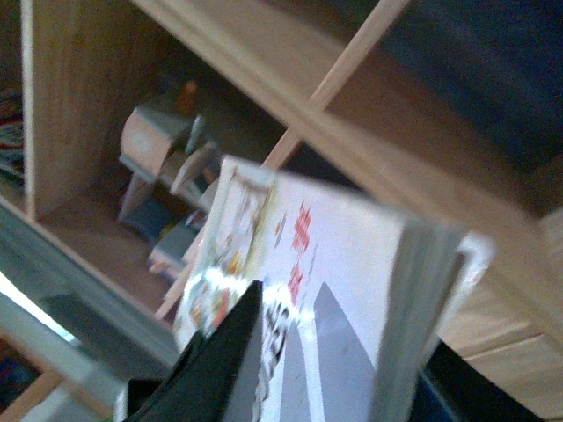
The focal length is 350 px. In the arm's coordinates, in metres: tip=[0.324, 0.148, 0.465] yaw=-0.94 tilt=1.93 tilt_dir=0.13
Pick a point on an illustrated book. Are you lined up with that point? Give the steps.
Illustrated book: at (290, 254)
Where the gripper would land if it went straight down: (318, 301)
Offset right in the picture: about 0.006 m (as if seen from straight overhead; perspective puts the point's pixel left of the landing spot)
Offset up in the picture: about 0.023 m
Picture right, in the arm's axes = (cos(yaw), sin(yaw)) = (cos(-0.94), sin(-0.94)) = (0.590, -0.808)
Picture up, in the arm's axes = (-sin(yaw), cos(yaw)) = (0.808, 0.590)
Move = offset right * picture right + offset up * picture up = 0.006 * (0.590, -0.808) + 0.023 * (0.808, 0.590) = (0.022, 0.009) m
Target = tip + move = (0.324, 0.148) + (0.022, 0.009) = (0.346, 0.157) m
Length of the move = sqrt(0.022^2 + 0.009^2) = 0.024 m
Lined up (within 0.02 m)? 0.024 >= 0.02, so no
